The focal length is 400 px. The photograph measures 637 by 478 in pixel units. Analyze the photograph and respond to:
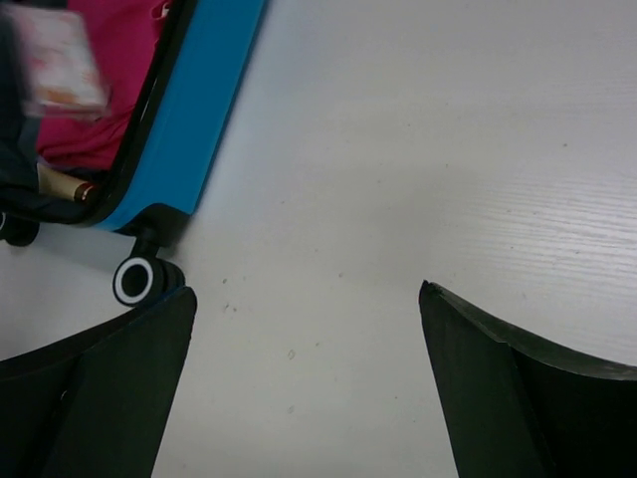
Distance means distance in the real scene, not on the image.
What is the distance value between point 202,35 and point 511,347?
0.411 metres

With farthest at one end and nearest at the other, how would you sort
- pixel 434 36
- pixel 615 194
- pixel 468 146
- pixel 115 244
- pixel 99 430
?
pixel 115 244 > pixel 434 36 > pixel 468 146 > pixel 615 194 > pixel 99 430

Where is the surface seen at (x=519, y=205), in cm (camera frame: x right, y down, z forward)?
(15.1, -2.8, 29.8)

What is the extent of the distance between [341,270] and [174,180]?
0.195 meters

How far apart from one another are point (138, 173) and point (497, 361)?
0.351 metres

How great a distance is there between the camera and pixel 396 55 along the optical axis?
38.0 centimetres

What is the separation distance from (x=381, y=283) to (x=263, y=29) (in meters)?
0.346

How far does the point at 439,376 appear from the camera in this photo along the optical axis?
0.127 m

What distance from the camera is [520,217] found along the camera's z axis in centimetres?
29.5

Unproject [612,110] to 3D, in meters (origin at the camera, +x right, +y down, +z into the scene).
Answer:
(0.215, -0.097, 0.286)

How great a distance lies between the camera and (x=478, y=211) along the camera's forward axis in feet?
1.017

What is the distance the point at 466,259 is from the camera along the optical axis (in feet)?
0.998

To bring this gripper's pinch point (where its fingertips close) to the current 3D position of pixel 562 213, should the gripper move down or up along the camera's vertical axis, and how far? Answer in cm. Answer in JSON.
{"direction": "up", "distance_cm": 4.0}

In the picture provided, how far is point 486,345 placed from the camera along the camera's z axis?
90 millimetres

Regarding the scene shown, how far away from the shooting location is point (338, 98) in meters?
0.398

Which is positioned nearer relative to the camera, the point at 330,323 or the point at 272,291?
the point at 330,323

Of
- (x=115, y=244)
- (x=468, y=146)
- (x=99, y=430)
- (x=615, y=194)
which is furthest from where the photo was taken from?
(x=115, y=244)

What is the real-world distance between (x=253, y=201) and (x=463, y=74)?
233mm

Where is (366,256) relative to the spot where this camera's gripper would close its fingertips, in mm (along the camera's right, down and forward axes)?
(45, -7, 192)

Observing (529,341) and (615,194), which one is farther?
(615,194)

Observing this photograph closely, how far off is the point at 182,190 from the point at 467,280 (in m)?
0.292

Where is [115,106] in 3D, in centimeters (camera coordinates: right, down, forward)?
(-24.1, -16.0, 45.8)

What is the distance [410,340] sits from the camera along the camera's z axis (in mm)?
307

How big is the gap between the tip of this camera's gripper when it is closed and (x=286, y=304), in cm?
21.9

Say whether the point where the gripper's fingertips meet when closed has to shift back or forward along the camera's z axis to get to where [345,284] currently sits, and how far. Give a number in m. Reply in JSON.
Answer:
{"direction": "forward", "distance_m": 0.194}

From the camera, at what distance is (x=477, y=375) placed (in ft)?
0.314
